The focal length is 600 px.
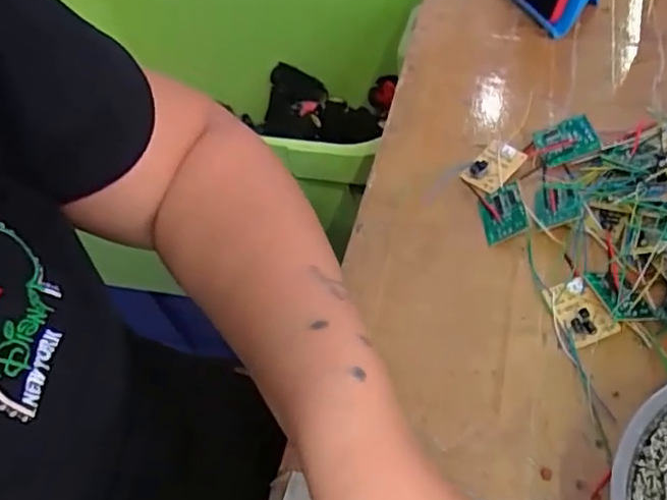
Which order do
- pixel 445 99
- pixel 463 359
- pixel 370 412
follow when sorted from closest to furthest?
pixel 370 412
pixel 463 359
pixel 445 99

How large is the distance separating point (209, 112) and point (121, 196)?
0.06 metres

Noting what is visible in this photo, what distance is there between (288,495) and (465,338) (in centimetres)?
12.5

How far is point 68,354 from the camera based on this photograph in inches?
8.95

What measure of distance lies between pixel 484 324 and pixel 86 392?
0.20 meters

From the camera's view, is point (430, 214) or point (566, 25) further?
point (566, 25)

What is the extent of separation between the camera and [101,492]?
24.9 centimetres

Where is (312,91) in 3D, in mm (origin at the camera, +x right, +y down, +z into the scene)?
(-27, -244, 963)

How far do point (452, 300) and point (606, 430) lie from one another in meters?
0.11

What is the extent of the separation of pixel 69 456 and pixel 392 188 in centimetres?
25.4

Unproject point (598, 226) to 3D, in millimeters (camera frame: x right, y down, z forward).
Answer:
(167, -15, 360)

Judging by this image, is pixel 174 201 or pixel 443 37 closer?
pixel 174 201

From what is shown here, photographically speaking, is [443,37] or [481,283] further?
[443,37]

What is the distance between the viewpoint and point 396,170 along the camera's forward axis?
421 millimetres

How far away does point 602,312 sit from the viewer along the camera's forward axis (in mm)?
316

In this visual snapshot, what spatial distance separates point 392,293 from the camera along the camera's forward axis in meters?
0.36

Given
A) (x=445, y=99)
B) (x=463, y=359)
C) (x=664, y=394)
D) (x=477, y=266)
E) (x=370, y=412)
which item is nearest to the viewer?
(x=370, y=412)

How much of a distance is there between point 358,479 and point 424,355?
0.16 metres

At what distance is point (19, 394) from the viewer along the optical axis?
0.680 ft

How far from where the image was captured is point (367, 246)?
1.264 ft

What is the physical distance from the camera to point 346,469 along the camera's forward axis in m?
0.18

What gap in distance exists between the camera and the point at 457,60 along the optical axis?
50.2cm

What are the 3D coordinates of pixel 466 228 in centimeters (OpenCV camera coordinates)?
(8.7, -1.4, 38.0)
